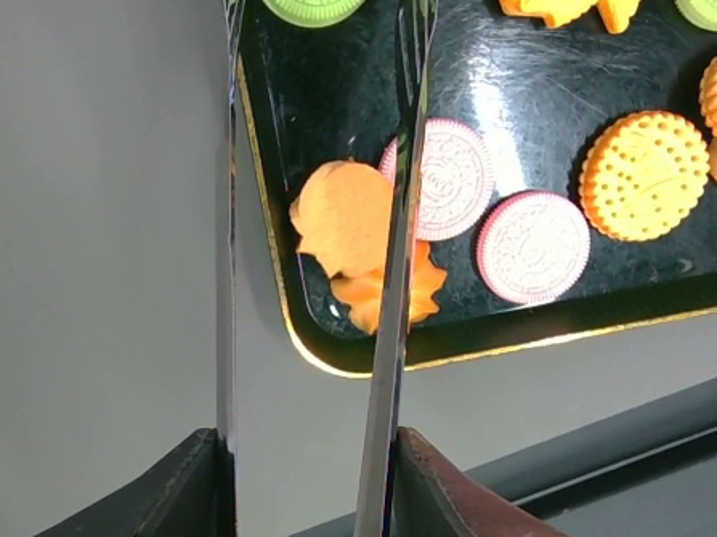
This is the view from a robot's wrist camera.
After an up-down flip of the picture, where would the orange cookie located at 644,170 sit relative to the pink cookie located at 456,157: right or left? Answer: right
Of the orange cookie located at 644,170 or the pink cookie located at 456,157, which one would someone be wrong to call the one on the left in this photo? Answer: the orange cookie
